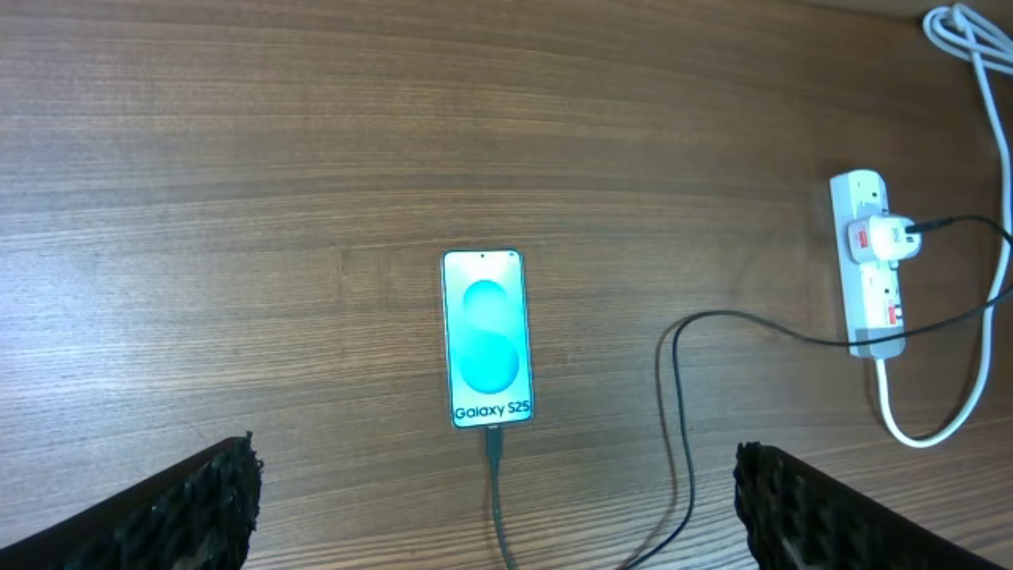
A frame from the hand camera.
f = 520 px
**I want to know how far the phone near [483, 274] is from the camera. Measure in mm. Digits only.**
435

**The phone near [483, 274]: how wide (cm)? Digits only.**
6.9

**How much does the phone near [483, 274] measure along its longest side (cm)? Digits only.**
14.2

